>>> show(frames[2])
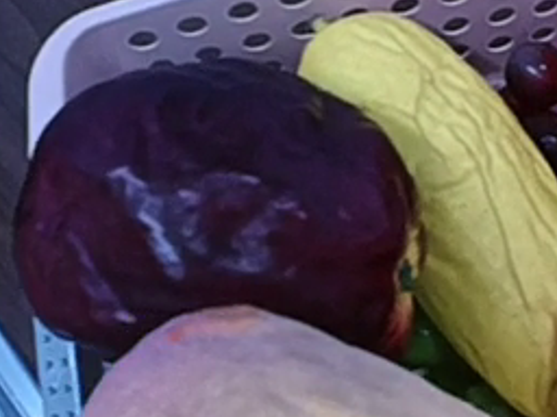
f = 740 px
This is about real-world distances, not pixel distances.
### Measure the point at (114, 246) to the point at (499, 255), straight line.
8.7 cm.

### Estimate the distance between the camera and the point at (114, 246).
13.1 cm.

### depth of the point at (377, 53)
17.7 cm.

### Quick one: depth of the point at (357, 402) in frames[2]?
7.9 cm.

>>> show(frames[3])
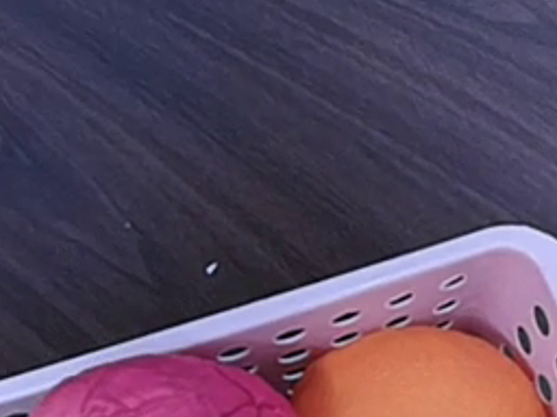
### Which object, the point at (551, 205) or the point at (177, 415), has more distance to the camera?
The point at (551, 205).

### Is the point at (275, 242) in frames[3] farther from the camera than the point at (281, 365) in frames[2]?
Yes.

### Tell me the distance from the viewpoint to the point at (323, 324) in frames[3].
18.0 cm.

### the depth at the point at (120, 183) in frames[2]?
13.1 cm.

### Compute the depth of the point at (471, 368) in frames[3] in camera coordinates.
17.6 cm.

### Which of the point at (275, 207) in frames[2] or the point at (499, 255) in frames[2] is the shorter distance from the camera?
The point at (275, 207) in frames[2].

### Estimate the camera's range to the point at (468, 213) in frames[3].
27.2 cm.

